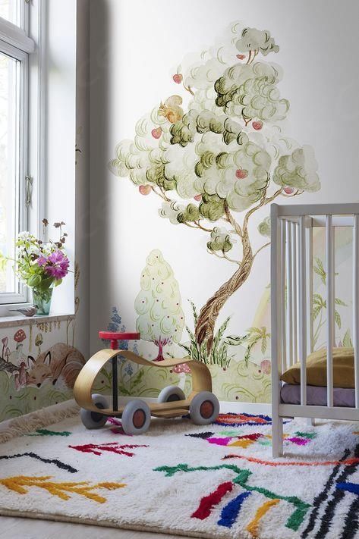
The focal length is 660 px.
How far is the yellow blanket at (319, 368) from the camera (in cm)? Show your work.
Endpoints: (281, 375), (354, 375)
Real size ≈ 23.0 cm
Size in the image = 354 − 281 = 73 px
Distance = focal length × real size ÷ size in the image = 660 × 23.0 ÷ 73 = 207.9 cm
